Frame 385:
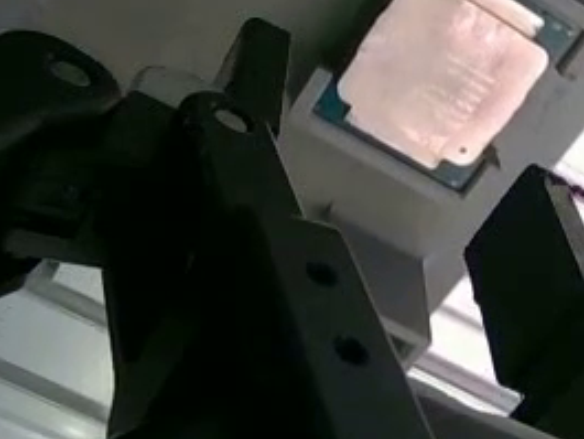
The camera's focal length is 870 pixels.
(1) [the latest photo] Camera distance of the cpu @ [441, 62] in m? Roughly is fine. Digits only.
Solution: 0.21
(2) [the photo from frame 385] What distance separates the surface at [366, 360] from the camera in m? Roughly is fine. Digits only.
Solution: 0.08
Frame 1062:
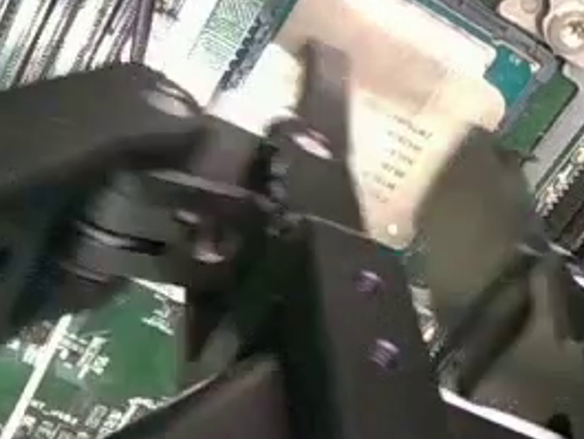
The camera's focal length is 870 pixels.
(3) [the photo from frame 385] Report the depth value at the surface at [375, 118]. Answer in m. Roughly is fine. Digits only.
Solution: 0.22
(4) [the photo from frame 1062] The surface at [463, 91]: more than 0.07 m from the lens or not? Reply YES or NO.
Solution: YES
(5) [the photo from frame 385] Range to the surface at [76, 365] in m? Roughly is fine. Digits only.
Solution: 0.30
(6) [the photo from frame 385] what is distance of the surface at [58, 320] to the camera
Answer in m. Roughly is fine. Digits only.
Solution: 0.29
